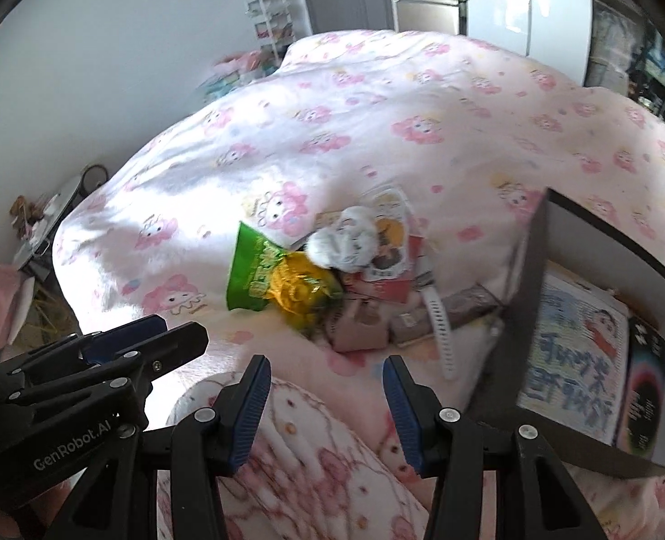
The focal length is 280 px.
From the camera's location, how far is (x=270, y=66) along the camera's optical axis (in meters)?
1.77

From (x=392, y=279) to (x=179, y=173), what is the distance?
1.411ft

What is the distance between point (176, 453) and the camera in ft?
0.17

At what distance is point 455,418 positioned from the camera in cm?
7.0

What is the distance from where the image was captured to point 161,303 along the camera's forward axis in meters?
0.28

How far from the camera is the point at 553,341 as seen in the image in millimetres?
206

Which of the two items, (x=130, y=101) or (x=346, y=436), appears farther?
(x=130, y=101)

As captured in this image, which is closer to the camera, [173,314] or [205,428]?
[205,428]

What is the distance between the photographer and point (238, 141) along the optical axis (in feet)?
1.64

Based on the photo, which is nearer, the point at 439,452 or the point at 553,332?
the point at 439,452

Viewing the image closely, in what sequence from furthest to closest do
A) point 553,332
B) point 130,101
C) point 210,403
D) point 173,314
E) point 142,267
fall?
point 130,101
point 142,267
point 173,314
point 553,332
point 210,403

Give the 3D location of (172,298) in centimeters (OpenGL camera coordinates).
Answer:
(-19.1, -3.1, -29.4)

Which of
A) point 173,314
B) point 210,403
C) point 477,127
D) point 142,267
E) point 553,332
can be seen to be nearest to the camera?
point 210,403

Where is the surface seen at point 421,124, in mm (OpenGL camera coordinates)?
(158, 261, -431)

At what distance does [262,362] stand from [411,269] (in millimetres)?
230

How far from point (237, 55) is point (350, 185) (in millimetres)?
2113

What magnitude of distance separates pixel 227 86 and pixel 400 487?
2216 mm

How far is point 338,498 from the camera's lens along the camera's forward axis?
0.13 meters

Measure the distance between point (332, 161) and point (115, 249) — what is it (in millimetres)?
383

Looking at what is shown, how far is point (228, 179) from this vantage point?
0.41 m

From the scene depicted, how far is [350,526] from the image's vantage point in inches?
4.47

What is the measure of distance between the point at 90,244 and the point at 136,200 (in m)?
0.13

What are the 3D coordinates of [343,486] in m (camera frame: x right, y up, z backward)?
(0.007, -0.132, -0.133)
